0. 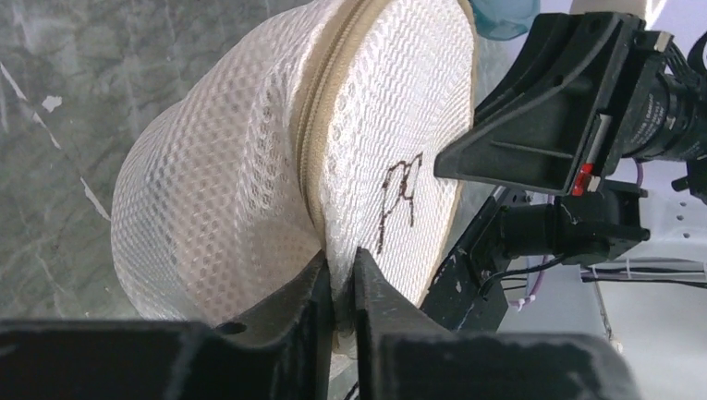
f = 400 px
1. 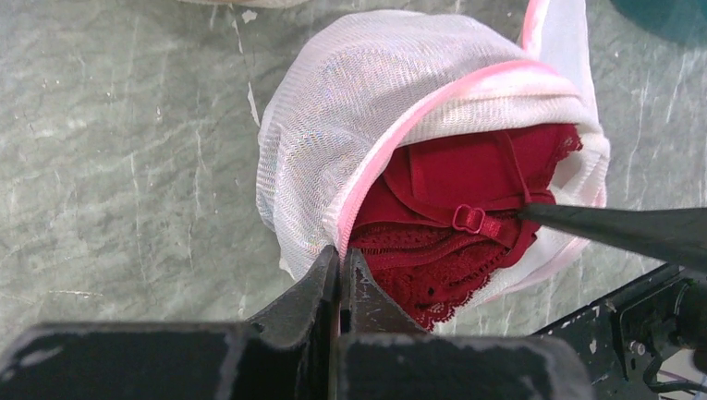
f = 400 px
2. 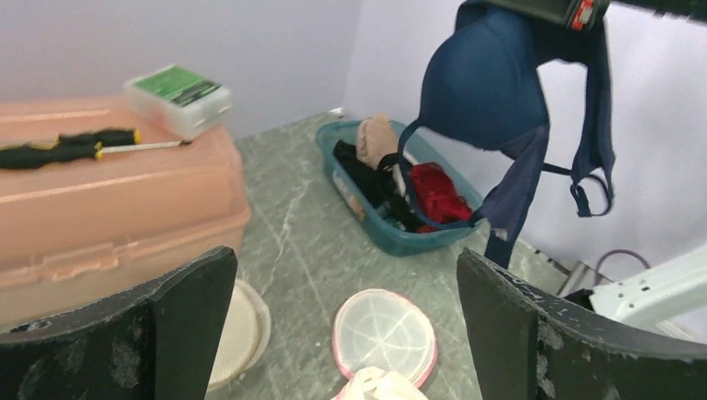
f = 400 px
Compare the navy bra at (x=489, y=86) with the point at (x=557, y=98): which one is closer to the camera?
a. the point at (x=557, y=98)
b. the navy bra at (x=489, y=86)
b

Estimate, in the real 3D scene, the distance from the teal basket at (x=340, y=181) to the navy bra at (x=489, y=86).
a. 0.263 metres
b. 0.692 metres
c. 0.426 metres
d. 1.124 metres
c

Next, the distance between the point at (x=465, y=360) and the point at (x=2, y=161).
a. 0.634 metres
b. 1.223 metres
a

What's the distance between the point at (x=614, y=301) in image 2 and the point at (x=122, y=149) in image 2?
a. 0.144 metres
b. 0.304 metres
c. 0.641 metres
c

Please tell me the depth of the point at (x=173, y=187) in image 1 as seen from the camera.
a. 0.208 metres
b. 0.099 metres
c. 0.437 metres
a

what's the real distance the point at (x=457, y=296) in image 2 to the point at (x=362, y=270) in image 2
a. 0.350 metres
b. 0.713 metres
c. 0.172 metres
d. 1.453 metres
c

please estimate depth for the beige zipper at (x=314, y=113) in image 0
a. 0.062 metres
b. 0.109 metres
b

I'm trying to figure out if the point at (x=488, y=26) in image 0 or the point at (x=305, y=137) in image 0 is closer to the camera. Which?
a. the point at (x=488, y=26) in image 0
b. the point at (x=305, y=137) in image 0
b

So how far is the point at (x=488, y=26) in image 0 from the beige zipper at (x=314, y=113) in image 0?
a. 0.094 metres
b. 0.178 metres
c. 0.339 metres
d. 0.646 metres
c

